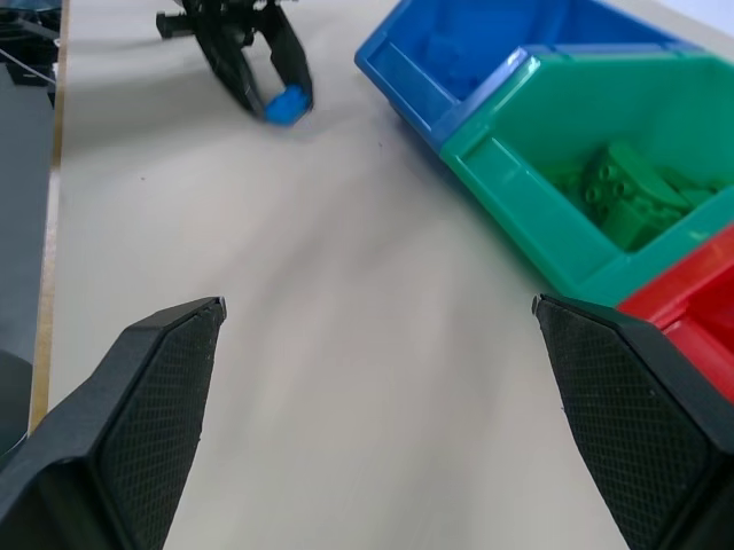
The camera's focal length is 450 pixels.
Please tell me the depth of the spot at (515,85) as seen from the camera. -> 219 millimetres, roughly.
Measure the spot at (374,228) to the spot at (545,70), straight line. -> Approximately 112 millimetres.
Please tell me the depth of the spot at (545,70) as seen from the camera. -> The camera is 217 millimetres from the spot at (545,70).
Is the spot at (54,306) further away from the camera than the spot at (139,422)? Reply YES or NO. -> YES
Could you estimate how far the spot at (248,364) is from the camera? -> Looks like 168 millimetres.
